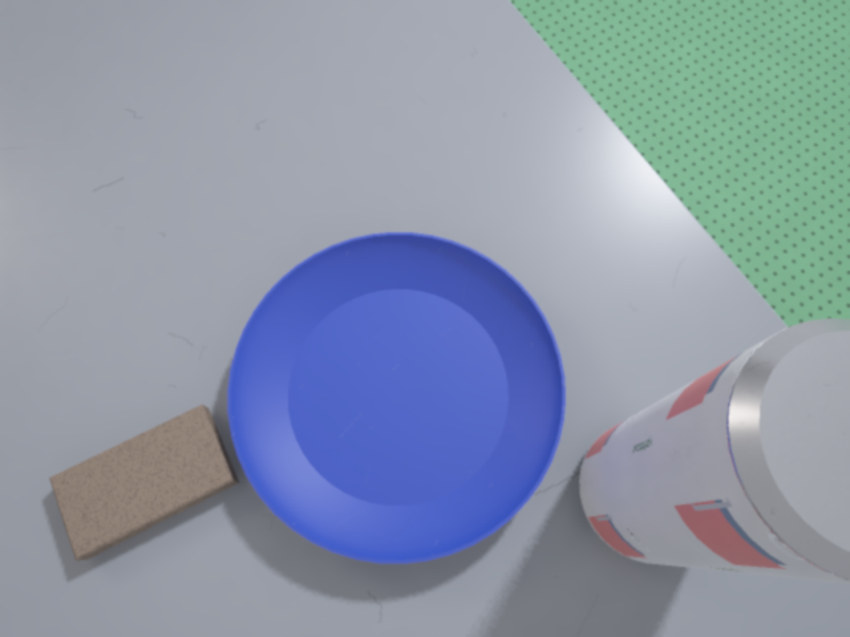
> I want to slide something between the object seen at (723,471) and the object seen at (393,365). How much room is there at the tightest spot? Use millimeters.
13 millimetres
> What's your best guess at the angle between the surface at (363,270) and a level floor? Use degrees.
32 deg
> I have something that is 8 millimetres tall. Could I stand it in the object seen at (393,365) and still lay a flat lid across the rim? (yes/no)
yes
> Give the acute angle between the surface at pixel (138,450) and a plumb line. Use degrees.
90 deg
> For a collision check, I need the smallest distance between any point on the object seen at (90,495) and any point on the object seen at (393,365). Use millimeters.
9 millimetres
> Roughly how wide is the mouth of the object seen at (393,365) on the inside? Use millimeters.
128 millimetres
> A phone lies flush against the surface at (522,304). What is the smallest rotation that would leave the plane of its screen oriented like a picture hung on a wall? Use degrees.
46 deg
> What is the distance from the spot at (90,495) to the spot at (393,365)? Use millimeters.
123 millimetres
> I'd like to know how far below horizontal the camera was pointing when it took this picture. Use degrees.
71 deg
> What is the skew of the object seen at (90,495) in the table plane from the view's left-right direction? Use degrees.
27 deg
